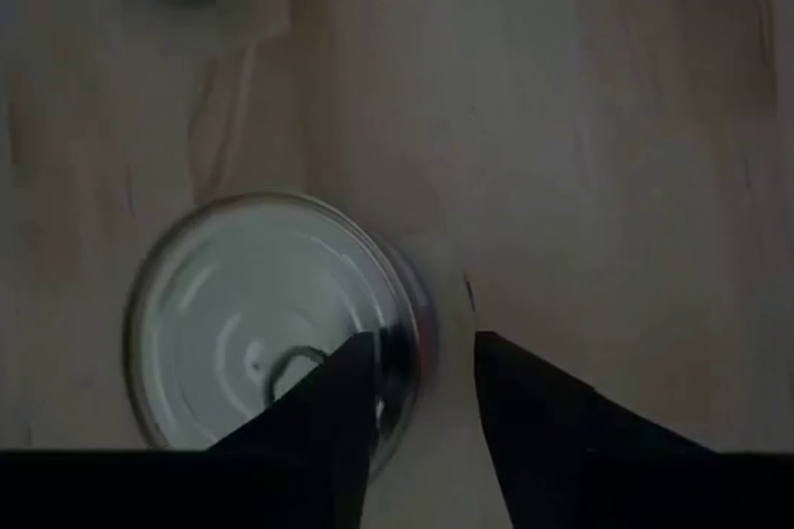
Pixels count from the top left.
Query: How much reach is still needed along the approach axis to get level with the gold pull-tab tin at (256, 338) (cm)? No need to be exact.
Result: around 1 centimetre
Query: how far sideways is the gold pull-tab tin at (256, 338) from the tool tip
Answer in cm. No need to be exact.
Result: left: 4 centimetres
